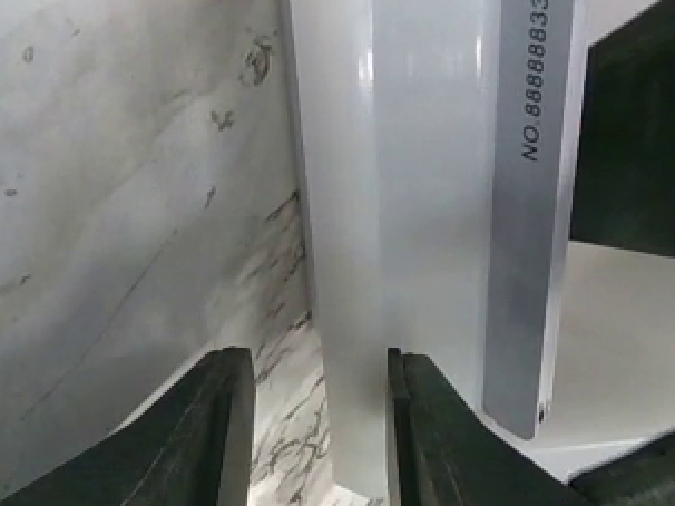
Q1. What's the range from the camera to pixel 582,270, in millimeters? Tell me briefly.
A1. Pixel 582,270 appears at a camera distance of 184mm.

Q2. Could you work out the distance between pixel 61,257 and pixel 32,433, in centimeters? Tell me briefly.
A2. distance from pixel 61,257 to pixel 32,433 is roughly 2.7cm

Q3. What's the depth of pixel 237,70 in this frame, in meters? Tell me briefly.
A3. The z-distance from the camera to pixel 237,70 is 0.146m.

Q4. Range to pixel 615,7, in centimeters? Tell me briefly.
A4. The estimated depth of pixel 615,7 from the camera is 22.5cm.

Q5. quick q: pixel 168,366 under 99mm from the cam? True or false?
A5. false

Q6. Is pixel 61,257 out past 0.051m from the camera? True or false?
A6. true

